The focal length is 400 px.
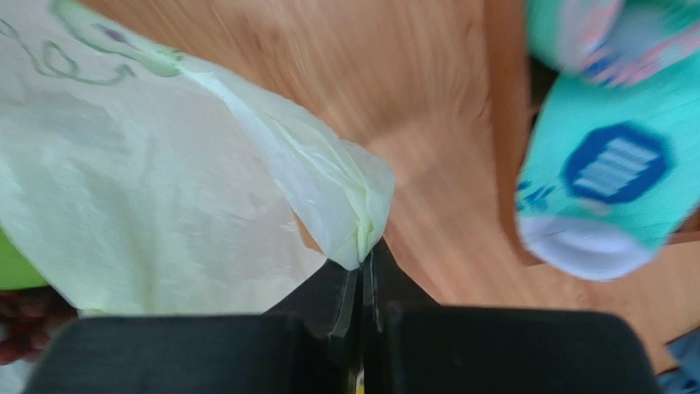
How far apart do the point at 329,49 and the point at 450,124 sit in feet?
0.280

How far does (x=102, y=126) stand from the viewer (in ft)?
0.629

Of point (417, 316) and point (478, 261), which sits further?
point (478, 261)

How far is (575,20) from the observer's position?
14.7 cm

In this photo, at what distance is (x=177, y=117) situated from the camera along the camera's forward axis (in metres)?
0.197

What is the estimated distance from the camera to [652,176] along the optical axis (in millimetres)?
194

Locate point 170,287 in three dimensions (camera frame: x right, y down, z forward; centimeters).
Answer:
(-9.5, 4.8, 21.7)

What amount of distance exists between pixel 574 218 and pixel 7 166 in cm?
27.4

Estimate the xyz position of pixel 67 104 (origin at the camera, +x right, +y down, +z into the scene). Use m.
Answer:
(-0.128, -0.042, 0.185)

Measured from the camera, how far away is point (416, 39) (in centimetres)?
22.7

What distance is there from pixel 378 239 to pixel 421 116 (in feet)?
0.469

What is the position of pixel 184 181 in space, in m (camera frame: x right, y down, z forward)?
(-0.085, -0.008, 0.209)

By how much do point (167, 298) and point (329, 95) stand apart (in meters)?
0.145

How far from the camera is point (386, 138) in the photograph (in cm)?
25.1

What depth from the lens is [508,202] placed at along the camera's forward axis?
0.779 feet

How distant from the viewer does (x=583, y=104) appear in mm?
184

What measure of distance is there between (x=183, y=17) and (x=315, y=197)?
0.168 metres

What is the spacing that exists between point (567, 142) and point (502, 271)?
12.3 centimetres

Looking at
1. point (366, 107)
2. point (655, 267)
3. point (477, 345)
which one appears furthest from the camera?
point (655, 267)

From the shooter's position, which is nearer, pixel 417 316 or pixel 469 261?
pixel 417 316

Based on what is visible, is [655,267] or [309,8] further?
[655,267]

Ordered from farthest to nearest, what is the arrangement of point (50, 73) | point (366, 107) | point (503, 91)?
point (366, 107), point (503, 91), point (50, 73)

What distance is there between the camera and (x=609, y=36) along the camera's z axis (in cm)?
14.5
